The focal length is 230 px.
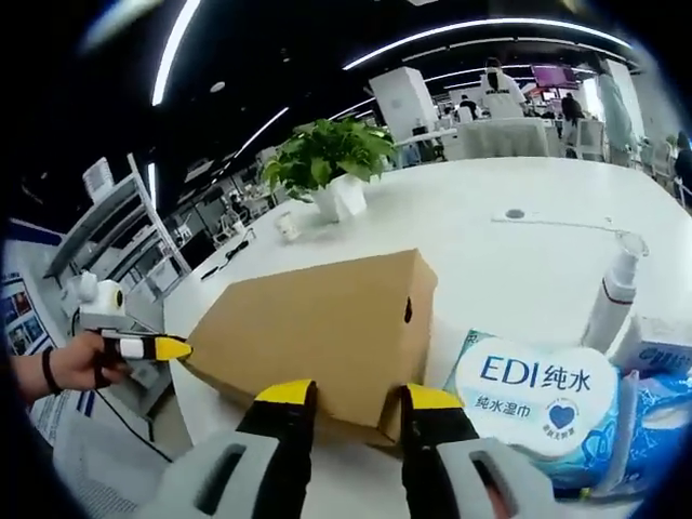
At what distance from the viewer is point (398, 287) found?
153mm

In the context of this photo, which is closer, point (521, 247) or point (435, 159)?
point (521, 247)

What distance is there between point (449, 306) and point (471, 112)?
207.78 inches

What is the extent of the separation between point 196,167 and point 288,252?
5813 mm

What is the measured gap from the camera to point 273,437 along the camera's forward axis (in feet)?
0.203

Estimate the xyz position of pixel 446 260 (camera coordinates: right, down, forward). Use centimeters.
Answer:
(13.3, -2.8, 32.3)

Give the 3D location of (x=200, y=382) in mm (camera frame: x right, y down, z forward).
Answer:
(-276, 182, 302)

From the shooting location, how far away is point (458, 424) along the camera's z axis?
0.070 meters

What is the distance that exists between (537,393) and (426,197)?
573mm

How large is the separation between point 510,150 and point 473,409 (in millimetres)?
1094

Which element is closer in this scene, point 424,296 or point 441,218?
point 424,296

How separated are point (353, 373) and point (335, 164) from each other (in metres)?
0.550

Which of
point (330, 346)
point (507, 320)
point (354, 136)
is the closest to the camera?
point (330, 346)

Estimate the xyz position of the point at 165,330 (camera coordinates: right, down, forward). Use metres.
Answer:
(-0.690, 0.185, 0.593)

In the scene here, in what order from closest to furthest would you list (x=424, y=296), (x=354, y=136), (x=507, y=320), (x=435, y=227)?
(x=424, y=296) → (x=507, y=320) → (x=435, y=227) → (x=354, y=136)

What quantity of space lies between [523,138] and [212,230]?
6696 millimetres

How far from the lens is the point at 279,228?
67.7 centimetres

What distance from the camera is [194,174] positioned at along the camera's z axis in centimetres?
424.5

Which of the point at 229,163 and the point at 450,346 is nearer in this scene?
the point at 450,346

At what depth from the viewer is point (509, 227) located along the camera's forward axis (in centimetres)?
32.0

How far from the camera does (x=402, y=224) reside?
48.4 cm

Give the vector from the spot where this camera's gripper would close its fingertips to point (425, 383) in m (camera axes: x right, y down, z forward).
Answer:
(0.052, 0.041, 0.061)

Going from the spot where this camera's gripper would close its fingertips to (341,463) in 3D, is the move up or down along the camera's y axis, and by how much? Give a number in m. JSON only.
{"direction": "down", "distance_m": 0.103}

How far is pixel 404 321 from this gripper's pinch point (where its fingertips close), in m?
0.035

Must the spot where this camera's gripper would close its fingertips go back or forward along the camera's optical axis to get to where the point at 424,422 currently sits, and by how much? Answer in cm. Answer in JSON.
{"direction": "back", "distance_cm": 5.3}

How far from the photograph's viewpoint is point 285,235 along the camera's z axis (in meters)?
0.687

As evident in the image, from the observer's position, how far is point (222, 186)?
17.583 ft
